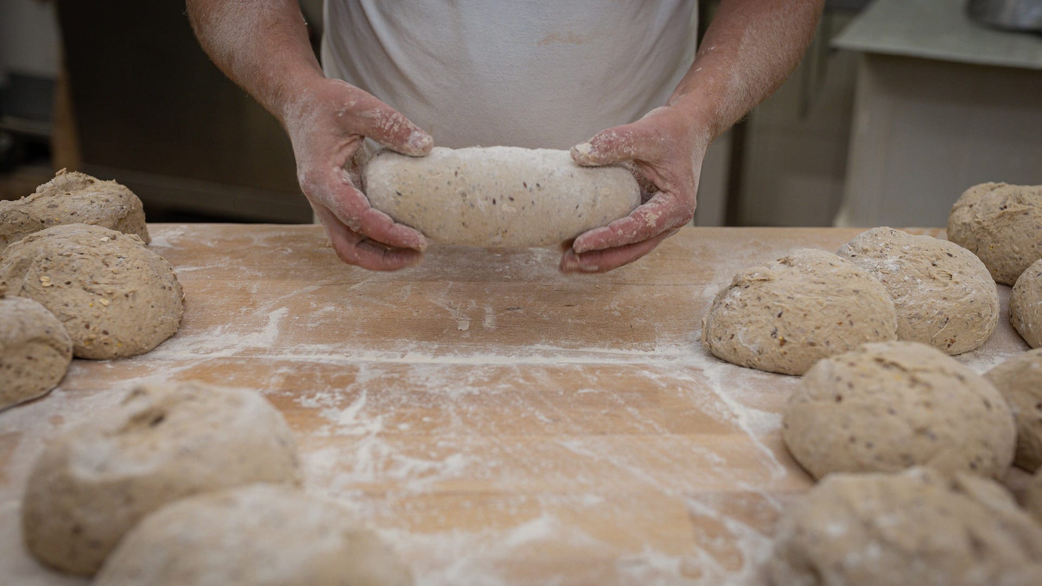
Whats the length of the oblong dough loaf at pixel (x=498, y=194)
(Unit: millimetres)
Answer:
Approximately 212 mm.
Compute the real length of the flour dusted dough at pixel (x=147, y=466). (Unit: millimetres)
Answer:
Approximately 165 mm.
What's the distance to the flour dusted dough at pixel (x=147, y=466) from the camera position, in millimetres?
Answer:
Approximately 619 mm.
